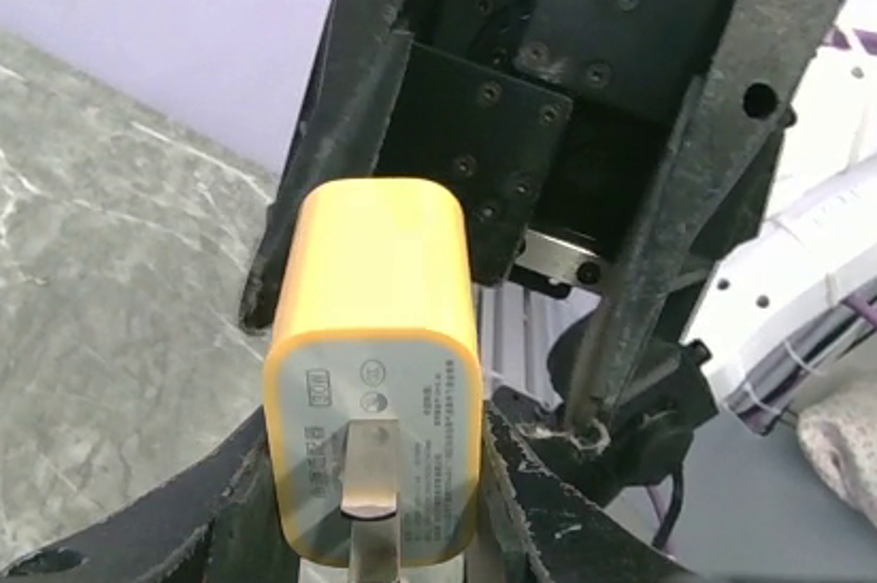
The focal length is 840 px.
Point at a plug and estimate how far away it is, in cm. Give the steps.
Position in the image: (371, 367)
Edge pixels: (265, 385), (482, 385)
Size in the image = 482 - 265 = 217 px
True size ≈ 2.6 cm
Distance from the camera = focal length · true size / size in the image = 840 · 2.6 / 217 = 10.1 cm
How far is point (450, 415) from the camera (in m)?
0.10
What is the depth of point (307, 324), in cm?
9.9
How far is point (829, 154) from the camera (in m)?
0.34
